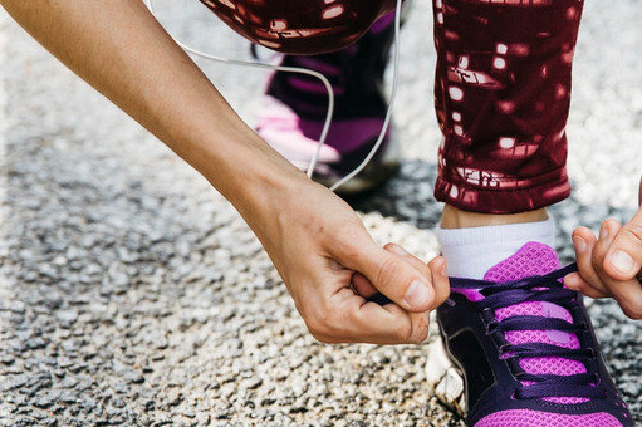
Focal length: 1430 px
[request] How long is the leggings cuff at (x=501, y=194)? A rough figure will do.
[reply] My estimate is 80 mm.
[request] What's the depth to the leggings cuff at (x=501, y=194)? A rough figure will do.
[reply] Roughly 855 mm.
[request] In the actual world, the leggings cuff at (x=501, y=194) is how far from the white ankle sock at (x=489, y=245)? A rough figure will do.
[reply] roughly 34 mm
